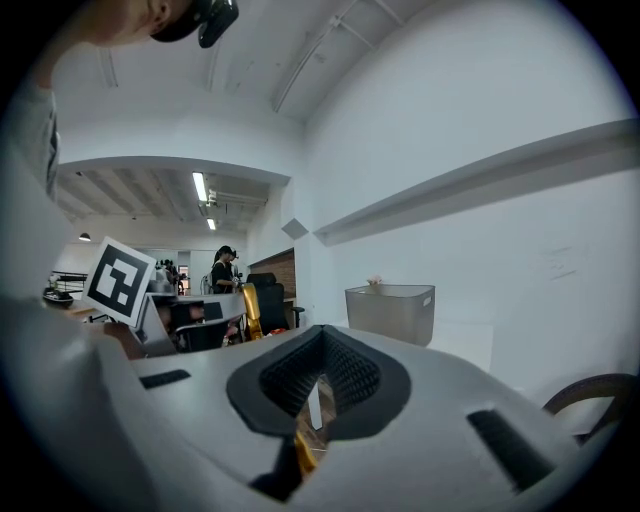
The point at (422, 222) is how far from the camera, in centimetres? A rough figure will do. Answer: ~76cm
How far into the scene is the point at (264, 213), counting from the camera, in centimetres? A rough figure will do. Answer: ~366cm
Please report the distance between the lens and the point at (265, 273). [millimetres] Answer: ~1767mm
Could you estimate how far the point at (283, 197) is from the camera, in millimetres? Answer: ~1739mm
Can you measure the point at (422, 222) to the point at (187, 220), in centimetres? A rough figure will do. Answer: ~721cm
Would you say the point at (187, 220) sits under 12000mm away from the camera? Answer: yes
